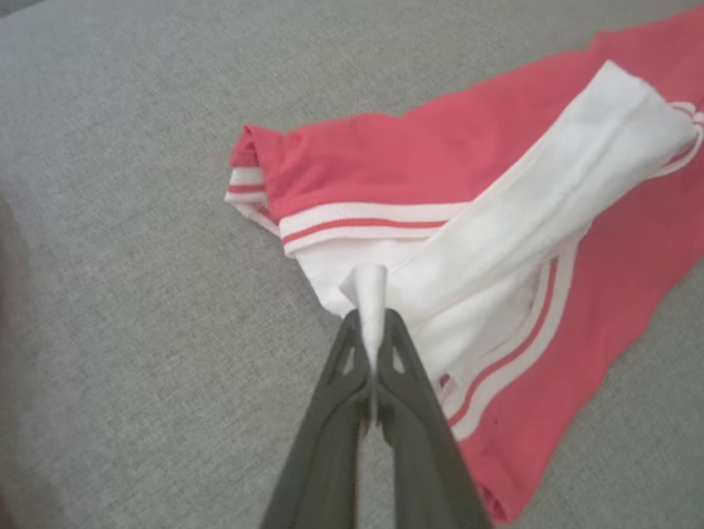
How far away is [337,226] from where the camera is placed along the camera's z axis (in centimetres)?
15.9

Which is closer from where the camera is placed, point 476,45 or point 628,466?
point 628,466

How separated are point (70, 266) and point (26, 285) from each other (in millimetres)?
19

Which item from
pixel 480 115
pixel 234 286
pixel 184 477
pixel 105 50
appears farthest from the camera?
pixel 105 50

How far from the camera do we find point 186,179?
197mm

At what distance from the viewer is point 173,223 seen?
0.186 meters

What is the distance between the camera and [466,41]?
0.794 feet

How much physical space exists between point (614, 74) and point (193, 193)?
171 mm

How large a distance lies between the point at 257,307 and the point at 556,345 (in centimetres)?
12.7

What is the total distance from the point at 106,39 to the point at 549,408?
307mm

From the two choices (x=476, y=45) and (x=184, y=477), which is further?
(x=476, y=45)

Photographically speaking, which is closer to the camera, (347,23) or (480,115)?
(480,115)

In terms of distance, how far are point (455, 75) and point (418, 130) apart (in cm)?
6.2

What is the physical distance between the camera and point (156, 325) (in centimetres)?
16.7

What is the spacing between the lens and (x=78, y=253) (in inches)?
7.07

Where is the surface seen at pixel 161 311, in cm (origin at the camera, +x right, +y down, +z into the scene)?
(-7.8, 1.9, 16.9)

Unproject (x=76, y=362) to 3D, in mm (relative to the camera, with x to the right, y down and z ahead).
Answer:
(-108, 39, 160)

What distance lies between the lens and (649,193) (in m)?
0.198

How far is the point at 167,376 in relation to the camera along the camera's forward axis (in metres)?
0.159

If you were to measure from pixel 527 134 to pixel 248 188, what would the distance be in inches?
5.21

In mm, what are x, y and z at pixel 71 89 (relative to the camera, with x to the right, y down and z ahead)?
(-150, -94, 224)

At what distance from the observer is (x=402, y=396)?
7.5 centimetres

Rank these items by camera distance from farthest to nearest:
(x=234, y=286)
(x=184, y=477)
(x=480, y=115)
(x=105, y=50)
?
(x=105, y=50)
(x=480, y=115)
(x=234, y=286)
(x=184, y=477)
